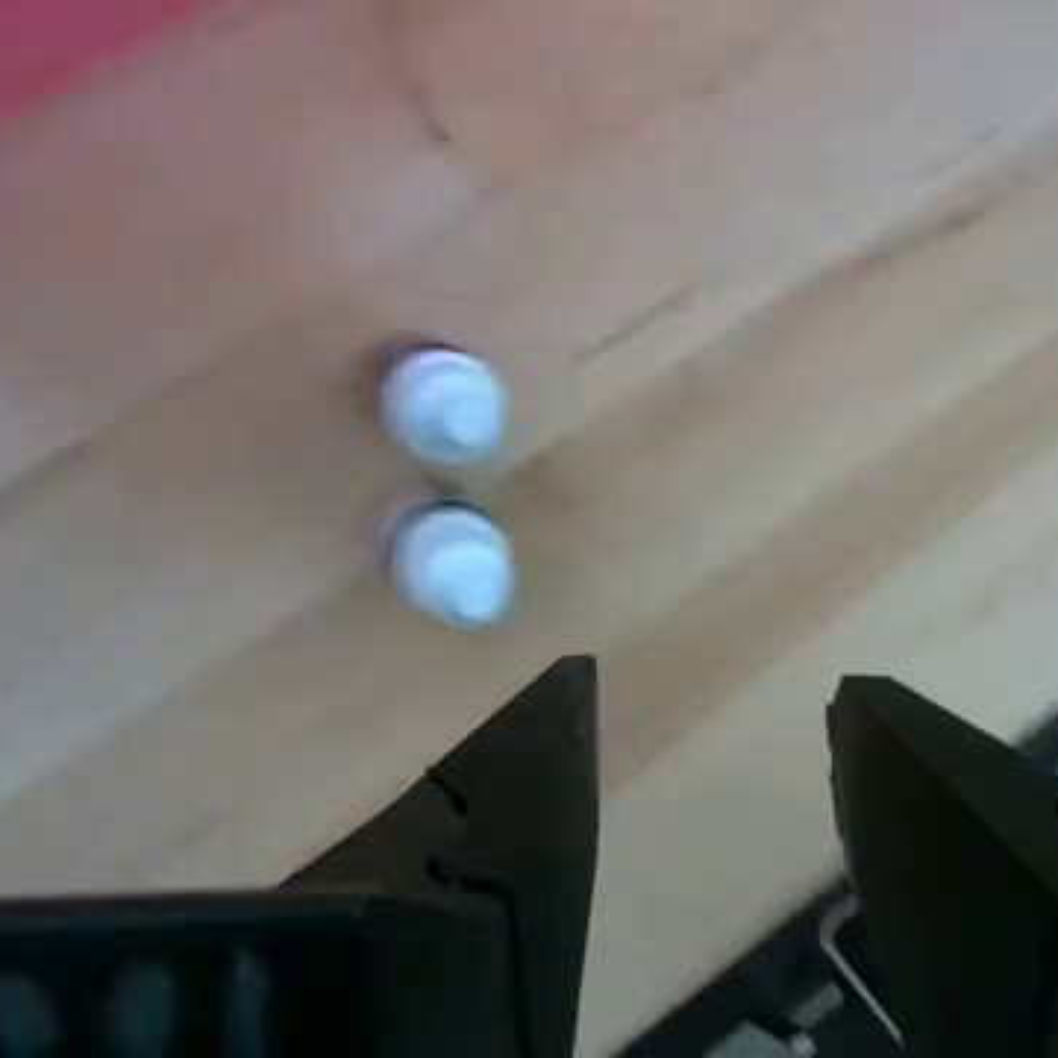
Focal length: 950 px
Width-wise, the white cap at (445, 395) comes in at 2 cm.
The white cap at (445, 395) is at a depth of 14 cm.
